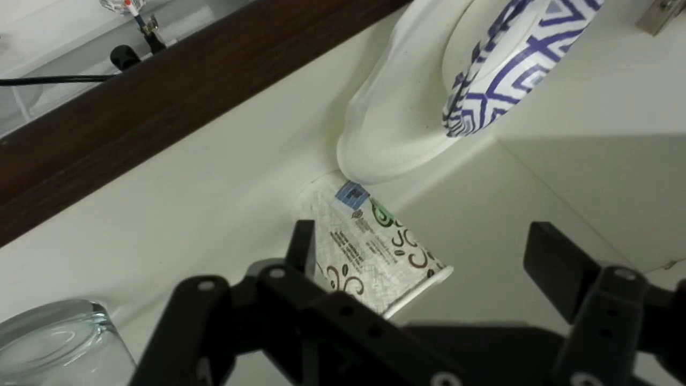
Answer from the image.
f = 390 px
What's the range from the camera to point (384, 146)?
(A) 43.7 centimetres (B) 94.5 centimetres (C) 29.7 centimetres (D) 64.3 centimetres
C
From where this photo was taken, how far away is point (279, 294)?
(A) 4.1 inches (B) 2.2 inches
A
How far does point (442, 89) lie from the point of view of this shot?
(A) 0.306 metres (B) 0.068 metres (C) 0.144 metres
A
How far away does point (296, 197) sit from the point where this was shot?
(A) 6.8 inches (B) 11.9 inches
B
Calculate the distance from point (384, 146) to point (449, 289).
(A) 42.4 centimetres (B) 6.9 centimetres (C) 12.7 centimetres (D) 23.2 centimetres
D
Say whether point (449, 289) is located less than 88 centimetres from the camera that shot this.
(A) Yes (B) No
A
